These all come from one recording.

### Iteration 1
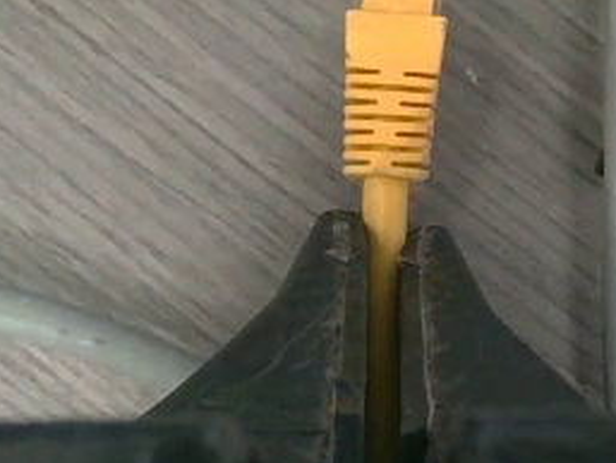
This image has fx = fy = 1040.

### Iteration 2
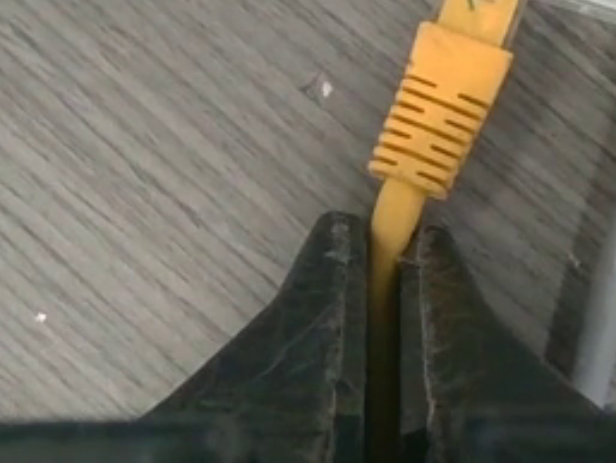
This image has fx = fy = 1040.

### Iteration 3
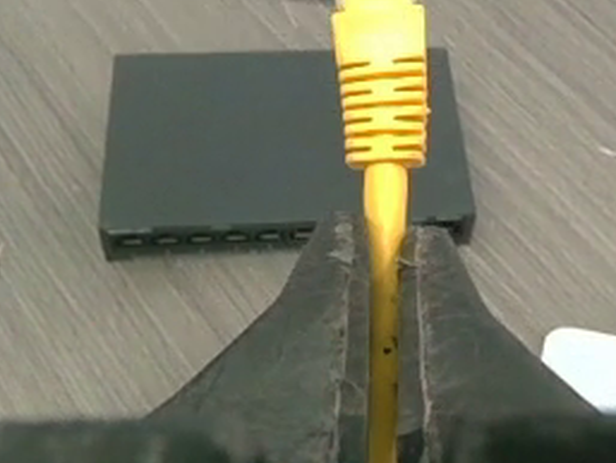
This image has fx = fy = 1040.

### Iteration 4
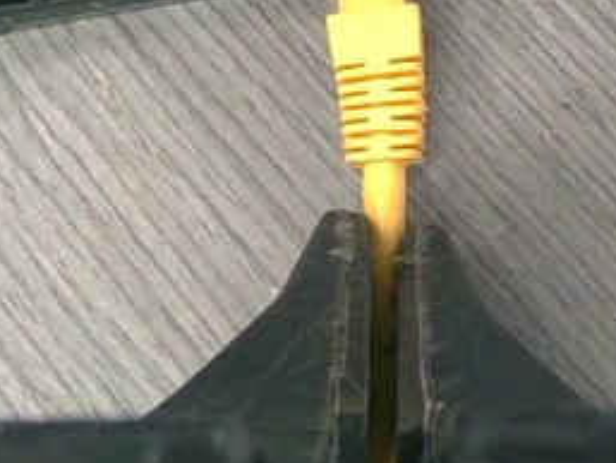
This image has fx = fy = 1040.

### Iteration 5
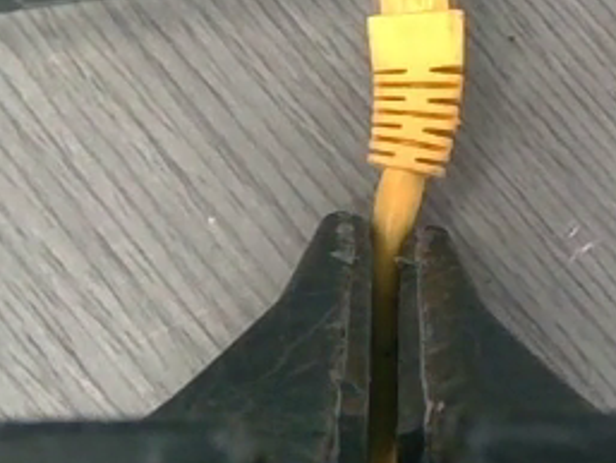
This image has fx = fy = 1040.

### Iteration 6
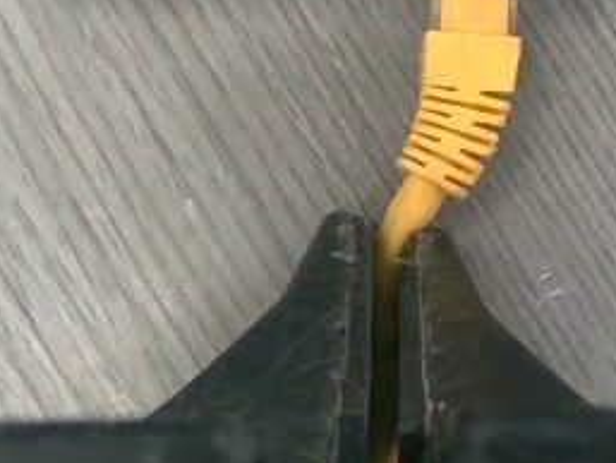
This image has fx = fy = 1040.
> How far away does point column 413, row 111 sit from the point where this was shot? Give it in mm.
Point column 413, row 111 sits about 153 mm away.
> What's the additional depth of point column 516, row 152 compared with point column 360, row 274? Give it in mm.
32 mm farther.
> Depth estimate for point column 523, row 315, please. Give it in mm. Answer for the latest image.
About 152 mm from the camera.
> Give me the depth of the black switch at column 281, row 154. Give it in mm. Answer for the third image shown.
Somewhere near 458 mm.
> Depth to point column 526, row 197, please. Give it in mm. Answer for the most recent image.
Depth: 152 mm.
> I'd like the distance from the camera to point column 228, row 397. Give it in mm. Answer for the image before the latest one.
87 mm, roughly.
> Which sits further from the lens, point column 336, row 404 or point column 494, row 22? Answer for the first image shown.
Point column 494, row 22 lies farther out.
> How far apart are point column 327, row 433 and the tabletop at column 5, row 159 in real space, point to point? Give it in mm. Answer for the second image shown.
96 mm
